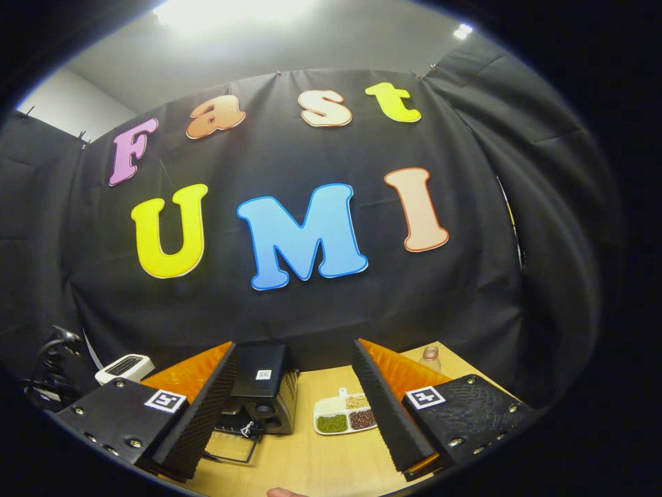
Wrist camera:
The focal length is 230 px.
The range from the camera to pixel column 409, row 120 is sixty-eight centimetres.
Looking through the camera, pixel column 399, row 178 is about sixty-six centimetres away.
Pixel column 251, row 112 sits sixty-one centimetres from the camera.
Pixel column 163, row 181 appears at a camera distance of fifty-seven centimetres.
